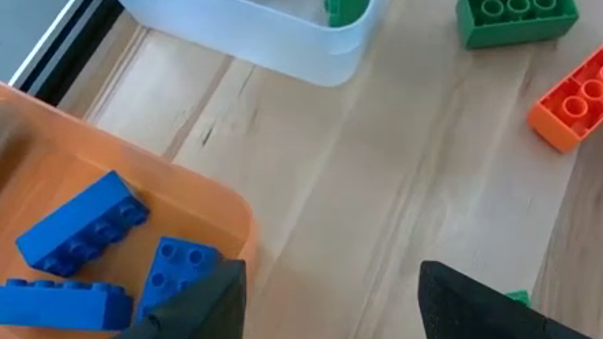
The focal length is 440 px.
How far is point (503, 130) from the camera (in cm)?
26.7
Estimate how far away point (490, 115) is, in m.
0.270
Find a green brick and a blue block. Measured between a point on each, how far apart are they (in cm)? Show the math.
Green brick: pixel (520, 11), depth ~ 26.6 cm
Blue block: pixel (92, 222), depth ~ 23.3 cm
Difference across the image ~ 27.4 cm
Depth difference = 26.6 - 23.3 = 3.3 cm
Distance = sqrt(difference across the image**2 + depth difference**2) = sqrt(27.4**2 + 3.3**2) = 27.6 cm
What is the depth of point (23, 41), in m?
1.381
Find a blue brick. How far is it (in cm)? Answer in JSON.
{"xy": [185, 259], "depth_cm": 23.5}
